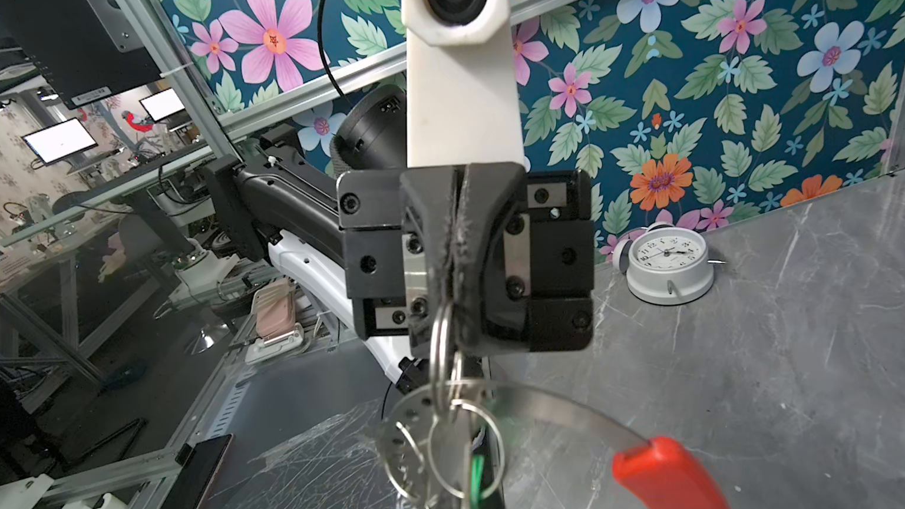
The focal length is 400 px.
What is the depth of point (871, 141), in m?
0.659
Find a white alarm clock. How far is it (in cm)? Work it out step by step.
Pixel: (668, 265)
Edge pixels: (655, 224), (677, 304)
Size in pixels = sqrt((677 - 655)**2 + (304 - 224)**2) = 83 px
Actual size ~ 12.6 cm
Depth = focal length * actual size / size in pixels = 400 * 12.6 / 83 = 60.7 cm
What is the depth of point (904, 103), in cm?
61.7
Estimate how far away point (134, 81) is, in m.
0.636
